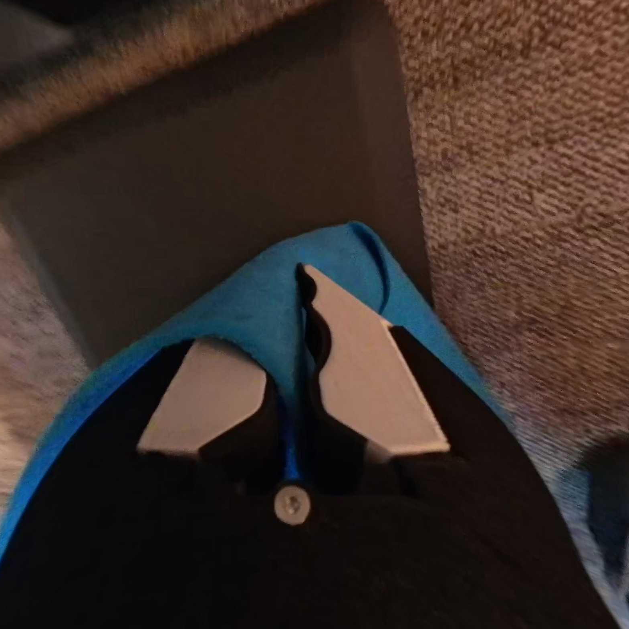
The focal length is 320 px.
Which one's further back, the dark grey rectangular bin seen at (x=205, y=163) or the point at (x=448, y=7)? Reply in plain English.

The dark grey rectangular bin seen at (x=205, y=163) is further.

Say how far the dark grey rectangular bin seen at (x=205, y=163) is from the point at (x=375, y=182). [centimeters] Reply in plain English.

About 17.5cm.

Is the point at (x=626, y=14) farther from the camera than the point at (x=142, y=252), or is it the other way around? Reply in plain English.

The point at (x=142, y=252) is further away.

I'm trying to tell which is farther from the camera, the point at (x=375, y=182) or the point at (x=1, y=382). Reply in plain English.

Looks like the point at (x=1, y=382).

